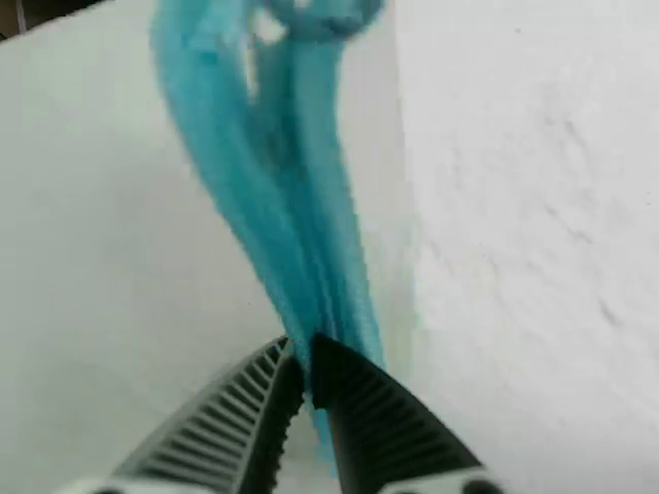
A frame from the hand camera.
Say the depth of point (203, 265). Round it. 32 cm
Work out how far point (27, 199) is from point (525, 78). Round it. 39 cm
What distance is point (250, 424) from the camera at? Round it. 9 cm
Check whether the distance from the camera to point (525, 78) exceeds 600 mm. No
